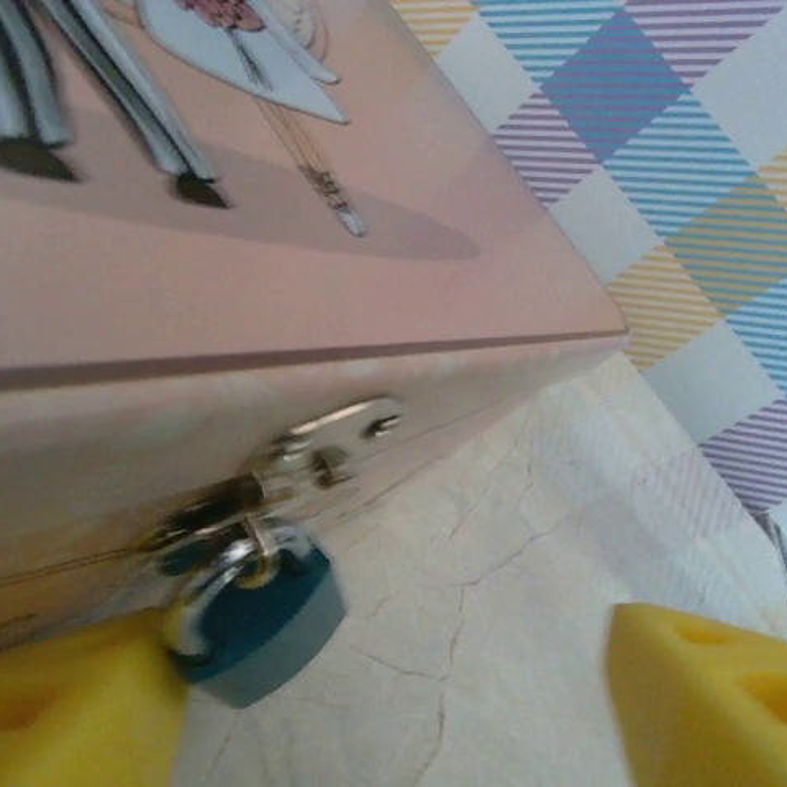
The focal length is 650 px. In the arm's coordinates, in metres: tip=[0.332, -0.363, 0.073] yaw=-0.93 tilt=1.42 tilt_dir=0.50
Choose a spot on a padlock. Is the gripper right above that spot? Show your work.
Padlock: at (263, 604)
Going straight down, the gripper lands at: (203, 755)
Gap right in the picture ≈ -0.020 m (measured parallel to the ground, though from here the point appears right of the landing spot)
Gap up in the picture ≈ 0.000 m
Picture right, in the arm's axes = (cos(yaw), sin(yaw)) = (cos(-0.93), sin(-0.93)) = (0.598, -0.802)
Picture up, in the arm's axes = (-sin(yaw), cos(yaw)) = (0.802, 0.598)
Move = gap right · picture right + gap up · picture up = -0.020 · (0.598, -0.802) + 0.000 · (0.802, 0.598) = (-0.012, 0.016) m
New position = tip + move = (0.332, -0.363) + (-0.012, 0.016) = (0.320, -0.347) m
Distance to move = √((-0.012)² + 0.016²) = 0.02000 m
Lined up (within 0.02 m)? 0.02000 ≥ 0.02, so no
